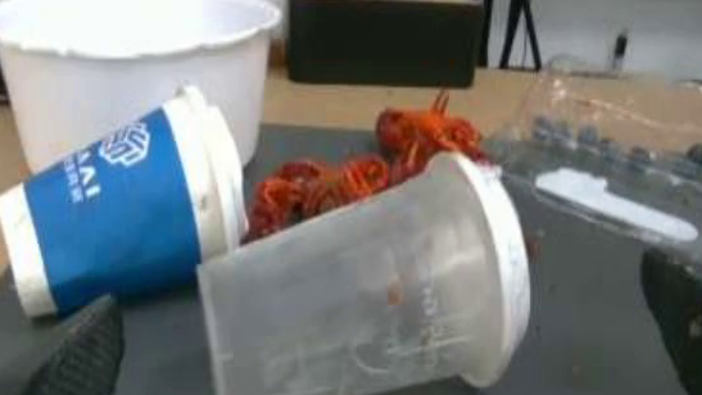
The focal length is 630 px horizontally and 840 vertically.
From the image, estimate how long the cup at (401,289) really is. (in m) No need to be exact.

0.15 metres

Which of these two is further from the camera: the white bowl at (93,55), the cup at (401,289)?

the white bowl

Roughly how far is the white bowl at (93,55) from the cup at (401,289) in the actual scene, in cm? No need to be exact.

25 centimetres

